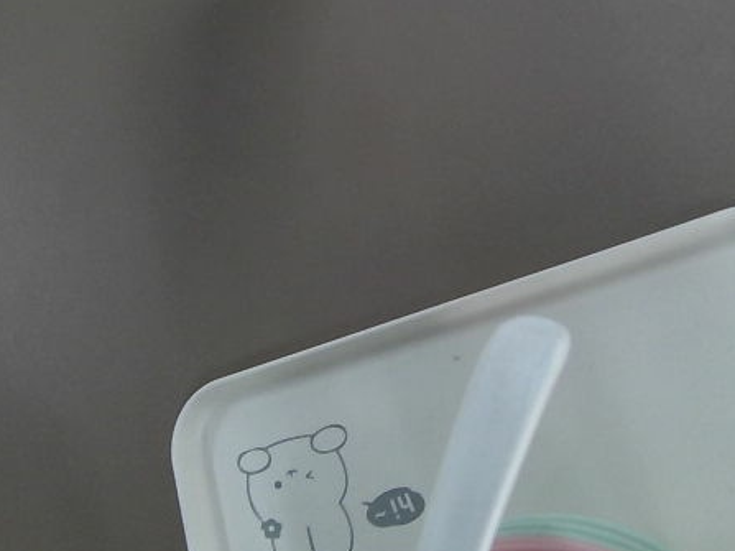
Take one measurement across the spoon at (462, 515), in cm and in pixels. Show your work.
Physical size ≈ 1.5 cm
Edges: (430, 505), (496, 526)
Size in the image = √((496 − 430)² + (526 − 505)²) = 69 px
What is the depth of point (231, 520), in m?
0.370
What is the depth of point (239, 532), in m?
0.367
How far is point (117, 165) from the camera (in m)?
0.428
